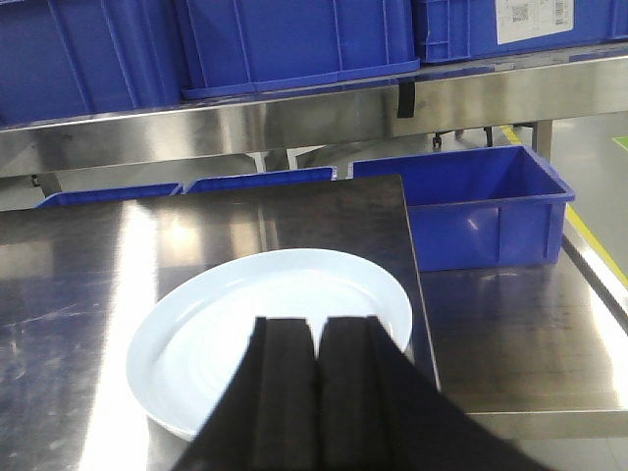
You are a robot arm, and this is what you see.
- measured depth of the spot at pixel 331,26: 23 in
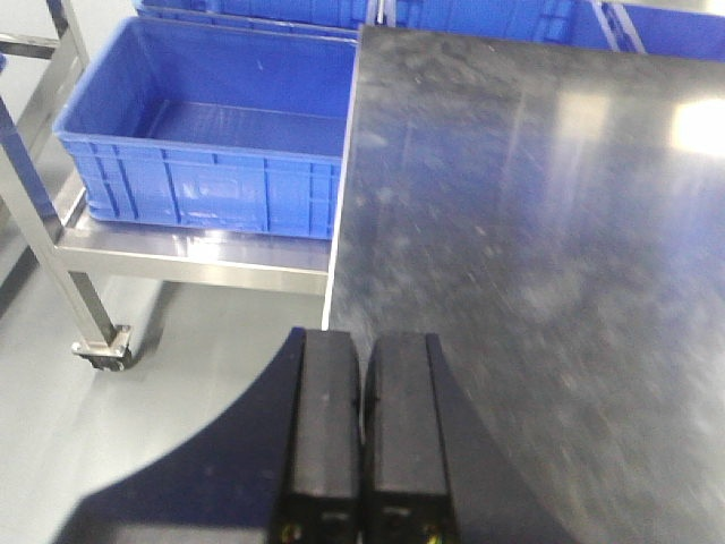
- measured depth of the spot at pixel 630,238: 14 in
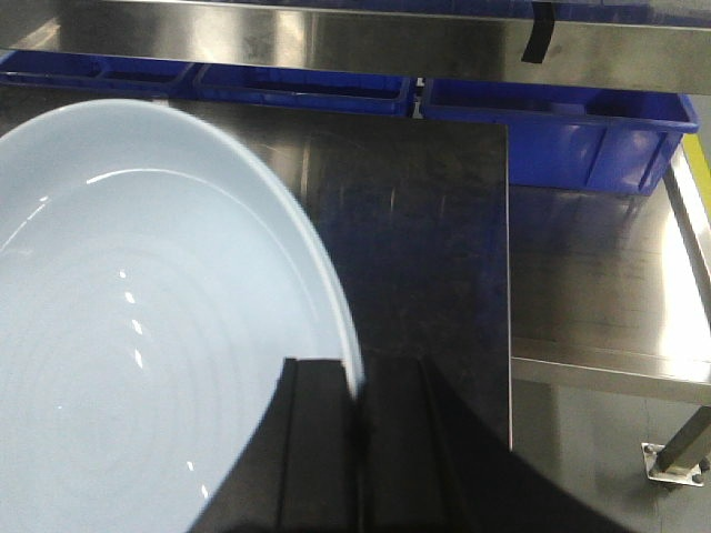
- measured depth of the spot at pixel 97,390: 6 in
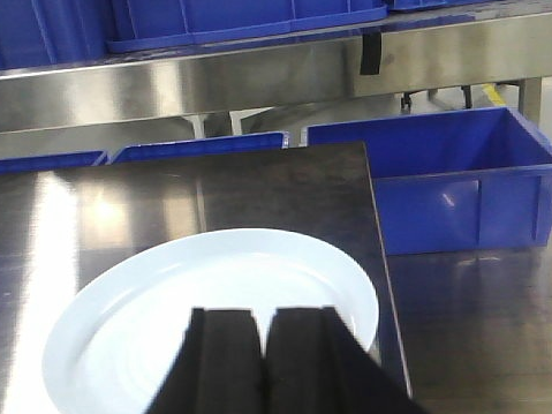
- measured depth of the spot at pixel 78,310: 13 in
